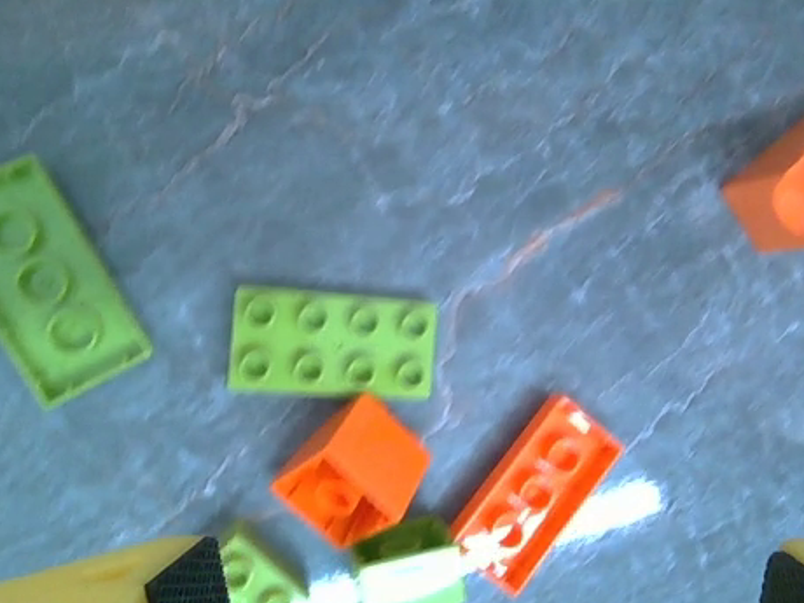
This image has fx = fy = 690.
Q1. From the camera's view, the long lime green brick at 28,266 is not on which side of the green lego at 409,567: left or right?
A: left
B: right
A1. B

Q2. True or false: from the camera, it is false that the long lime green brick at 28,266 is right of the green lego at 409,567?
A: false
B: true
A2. B

